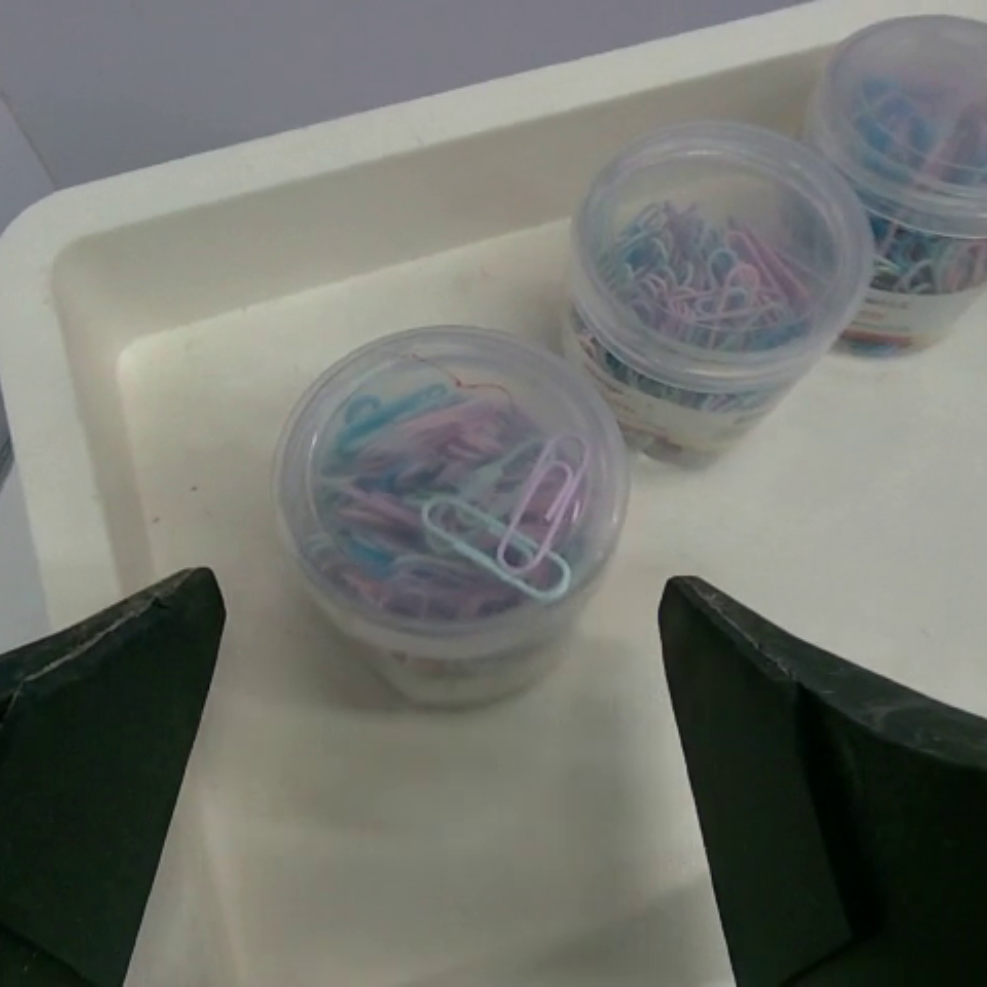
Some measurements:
How far apart are the jaw tips and the smooth boxy white plastic drawer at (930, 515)?
Answer: 122 mm from the fingertips.
